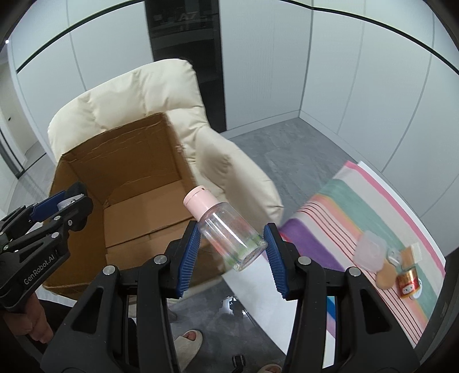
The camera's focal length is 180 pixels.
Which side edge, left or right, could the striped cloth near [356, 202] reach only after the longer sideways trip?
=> Left
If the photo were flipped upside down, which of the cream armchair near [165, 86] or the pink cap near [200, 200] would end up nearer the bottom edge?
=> The cream armchair
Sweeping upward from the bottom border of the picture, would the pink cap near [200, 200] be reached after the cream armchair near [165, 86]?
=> No
